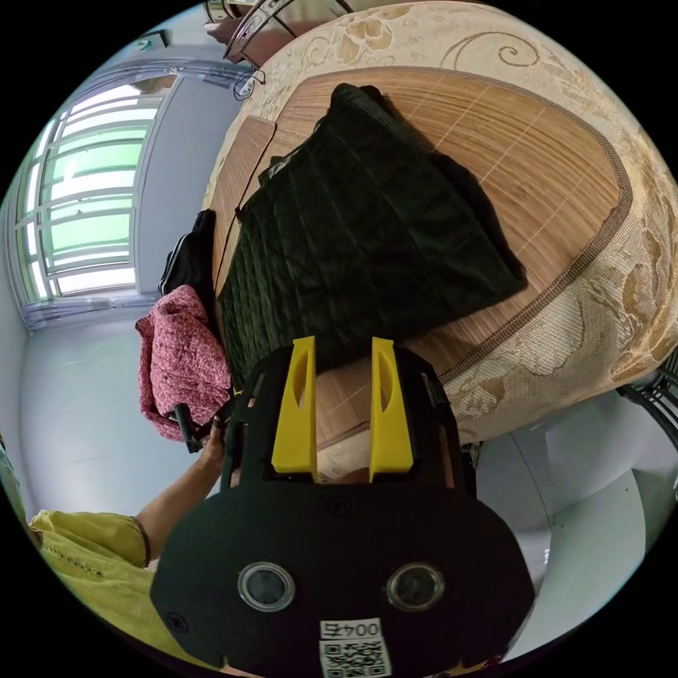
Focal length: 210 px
**The surface at (x=183, y=344) is further than the surface at (x=368, y=209) by how much? Use a full sentence.**
The camera's distance to the surface at (x=183, y=344) is greater than its distance to the surface at (x=368, y=209) by 17.8 inches.

**The surface at (x=355, y=202) is further than the surface at (x=478, y=340) by how much? Use a full sentence.**
The camera's distance to the surface at (x=355, y=202) is greater than its distance to the surface at (x=478, y=340) by 1.7 inches.

**The surface at (x=329, y=234) is further than the surface at (x=476, y=397) by how much? Use a full sentence.**
The camera's distance to the surface at (x=329, y=234) is greater than its distance to the surface at (x=476, y=397) by 2.9 inches.

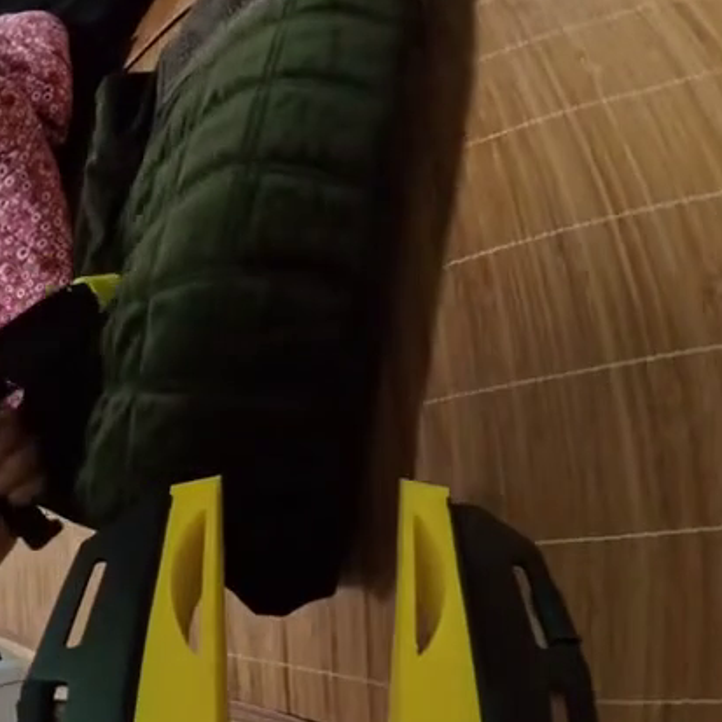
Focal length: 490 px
**The surface at (x=422, y=109) is further than the surface at (x=694, y=455) by how much? Use a full sentence.**
The camera's distance to the surface at (x=422, y=109) is greater than its distance to the surface at (x=694, y=455) by 4.7 inches.

